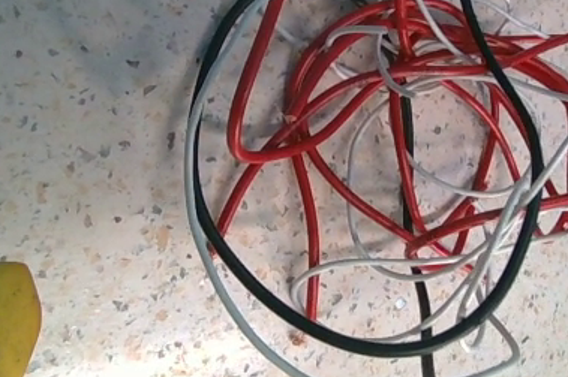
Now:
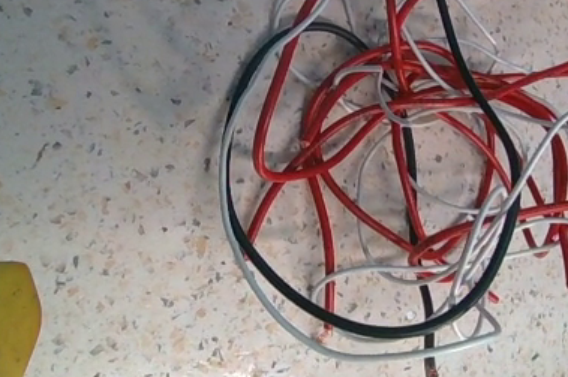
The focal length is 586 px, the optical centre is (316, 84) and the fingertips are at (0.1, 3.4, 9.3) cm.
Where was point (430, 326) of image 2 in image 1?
[437, 345]
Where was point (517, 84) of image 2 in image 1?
[534, 50]
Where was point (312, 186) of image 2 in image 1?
[296, 164]
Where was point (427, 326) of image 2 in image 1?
[434, 345]
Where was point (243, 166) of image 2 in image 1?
[215, 142]
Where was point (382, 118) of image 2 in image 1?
[380, 86]
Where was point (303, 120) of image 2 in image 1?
[287, 87]
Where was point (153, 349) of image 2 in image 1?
[102, 361]
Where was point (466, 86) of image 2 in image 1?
[479, 51]
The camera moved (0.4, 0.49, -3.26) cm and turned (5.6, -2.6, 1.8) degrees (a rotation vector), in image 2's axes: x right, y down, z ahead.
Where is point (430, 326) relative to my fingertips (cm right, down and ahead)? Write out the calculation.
Match in image 1: (437, 345)
Lens distortion: small
Corrected for the turn = (437, 345) rotated by (-5.6, 2.6, -1.8) degrees = (482, 416)
Disparity in y = 416 - 326 = 90 px
Pixels from centre = 416 - 84 = 332 px
Depth = (focal length × move down - pixels from centre × move ahead) / disparity = (586 × 0.49 - 332 × (-3.26)) / 90 = (287.14 - (-1082.32)) / 90 = 1369.46 / 90 = 15.2 cm
Right of the camera = (x - centre x) × depth / focal length = (430 - 316) × 15.2 / 586 = 3.0 cm
Down from the camera = (y - centre y) × depth / focal length = (326 - 84) × 15.2 / 586 = 6.3 cm
From the fingertips = (right, down, depth) - fingertips = (3.0, 6.3, 15.2) - (0.1, 3.4, 9.3) = (2.9, 2.9, 5.9) cm
Would the fingertips close on that exact spot? no
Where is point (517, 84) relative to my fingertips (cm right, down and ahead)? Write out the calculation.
Match in image 1: (534, 50)
Lens distortion: small
Corrected for the turn = (534, 50) rotated by (-5.6, 2.6, -1.8) degrees = (564, 100)
Disparity in x = 564 - 517 = 47 px
Pixels from centre = 564 - 316 = 248 px
Depth = (focal length × move right - pixels from centre × move ahead) / disparity = (586 × 0.4 - 248 × (-3.26)) / 47 = (234.4 - (-808.48)) / 47 = 1042.88 / 47 = 22.2 cm
Right of the camera = (x - centre x) × depth / focal length = (517 - 316) × 22.2 / 586 = 7.6 cm
Down from the camera = (y - centre y) × depth / focal length = (84 - 84) × 22.2 / 586 = 0.0 cm
From the fingertips = (right, down, depth) - fingertips = (7.6, 0.0, 22.2) - (0.1, 3.4, 9.3) = (7.5, -3.4, 12.9) cm
Would the fingertips close on that exact spot? no
